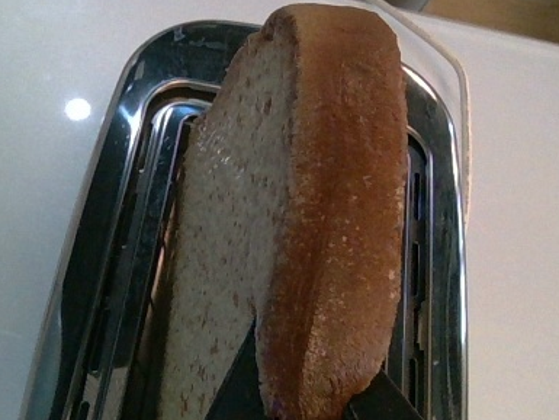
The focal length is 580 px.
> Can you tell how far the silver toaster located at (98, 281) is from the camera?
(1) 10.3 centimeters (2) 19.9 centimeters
(2)
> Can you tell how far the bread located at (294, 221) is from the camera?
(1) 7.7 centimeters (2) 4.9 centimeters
(1)
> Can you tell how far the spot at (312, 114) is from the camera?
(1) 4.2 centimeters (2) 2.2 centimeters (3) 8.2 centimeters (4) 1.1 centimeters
(3)
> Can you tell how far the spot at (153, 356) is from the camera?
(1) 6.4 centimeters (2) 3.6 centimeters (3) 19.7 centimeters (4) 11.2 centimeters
(3)
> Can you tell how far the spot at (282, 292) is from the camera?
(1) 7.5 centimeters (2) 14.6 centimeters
(1)
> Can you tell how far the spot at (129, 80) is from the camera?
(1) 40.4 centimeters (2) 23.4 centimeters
(2)
